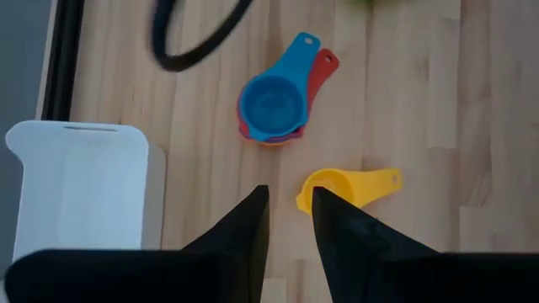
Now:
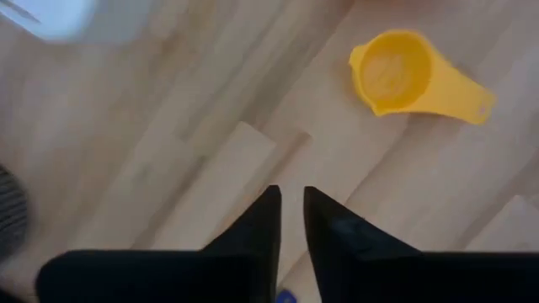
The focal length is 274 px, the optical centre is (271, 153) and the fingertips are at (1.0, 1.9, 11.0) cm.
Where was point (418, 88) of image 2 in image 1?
[349, 194]
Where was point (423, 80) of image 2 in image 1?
[348, 187]
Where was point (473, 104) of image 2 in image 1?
[388, 181]
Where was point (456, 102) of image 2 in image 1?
[377, 187]
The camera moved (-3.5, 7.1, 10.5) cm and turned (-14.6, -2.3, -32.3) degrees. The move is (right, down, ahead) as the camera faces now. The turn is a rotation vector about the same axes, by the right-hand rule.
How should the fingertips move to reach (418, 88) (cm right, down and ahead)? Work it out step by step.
In image 1: (349, 194)
Lens distortion: small
Without the rotation = (349, 194) rotated by (14.6, 2.3, 32.3) degrees = (344, 165)
Disparity in y = 165 - 88 = 77 px
Pixels from centre = 165 - 153 = 12 px
Depth = (focal length * move down - pixels from centre * move ahead) / disparity = (274 * 7.1 - 12 * 10.5) / 77 = (1945.4 - 126) / 77 = 1819.4 / 77 = 23.6 cm
Right of the camera ~ 12.8 cm
Down from the camera ~ -5.7 cm
From the fingertips = (right, down, depth) - fingertips = (12.8, -5.7, 23.6) - (1.0, 1.9, 11.0) = (11.8, -7.6, 12.6) cm
Between the fingers? no
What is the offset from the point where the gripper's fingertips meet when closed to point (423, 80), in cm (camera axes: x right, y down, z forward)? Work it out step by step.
In image 1: (348, 187)
Lens distortion: small
Without the rotation = (348, 187) rotated by (14.6, 2.3, 32.3) degrees = (347, 159)
Disparity in y = 159 - 80 = 79 px
Pixels from centre = 159 - 153 = 6 px
Depth = (focal length * move down - pixels from centre * move ahead) / disparity = (274 * 7.1 - 6 * 10.5) / 79 = (1945.4 - 63) / 79 = 1882.4 / 79 = 23.8 cm
Right of the camera ~ 13.3 cm
Down from the camera ~ -6.5 cm
From the fingertips = (right, down, depth) - fingertips = (13.3, -6.5, 23.8) - (1.0, 1.9, 11.0) = (12.3, -8.4, 12.8) cm
Between the fingers? no
